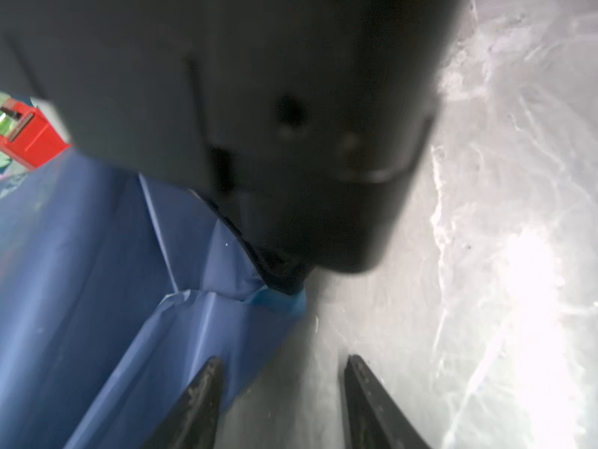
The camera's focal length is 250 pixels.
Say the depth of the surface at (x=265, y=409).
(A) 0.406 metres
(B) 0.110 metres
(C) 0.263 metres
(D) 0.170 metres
(B) 0.110 metres
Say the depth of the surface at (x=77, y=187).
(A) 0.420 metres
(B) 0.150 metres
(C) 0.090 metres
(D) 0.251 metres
(C) 0.090 metres
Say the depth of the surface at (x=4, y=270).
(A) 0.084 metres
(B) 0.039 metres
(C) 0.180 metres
(A) 0.084 metres
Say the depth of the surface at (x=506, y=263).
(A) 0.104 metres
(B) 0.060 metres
(A) 0.104 metres
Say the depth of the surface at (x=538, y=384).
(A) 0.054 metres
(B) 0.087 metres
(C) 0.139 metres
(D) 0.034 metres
(B) 0.087 metres
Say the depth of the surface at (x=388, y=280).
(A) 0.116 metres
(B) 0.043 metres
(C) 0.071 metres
(A) 0.116 metres
